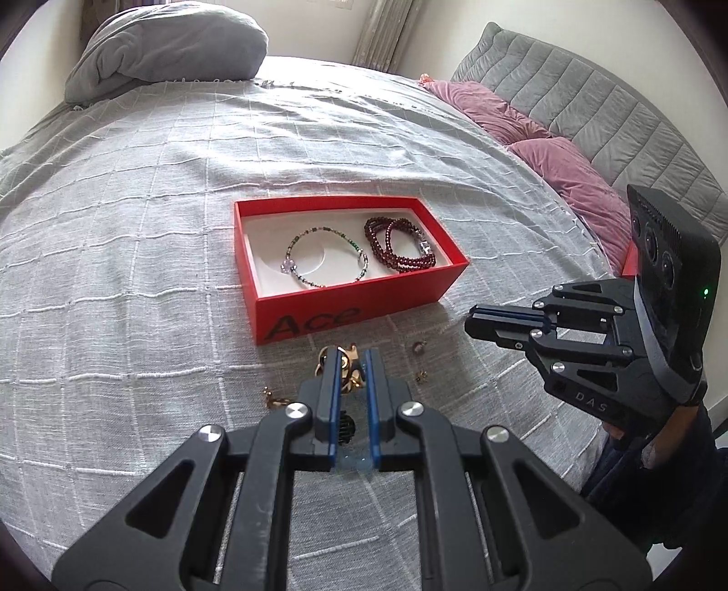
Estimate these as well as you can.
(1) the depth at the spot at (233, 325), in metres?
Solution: 0.195 m from the camera.
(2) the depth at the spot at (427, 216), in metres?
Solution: 0.262 m from the camera.
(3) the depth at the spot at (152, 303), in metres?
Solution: 0.182 m from the camera.
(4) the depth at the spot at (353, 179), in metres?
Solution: 0.344 m from the camera.
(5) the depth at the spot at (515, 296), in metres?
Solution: 0.313 m from the camera.
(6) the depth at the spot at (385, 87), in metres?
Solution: 0.920 m from the camera.
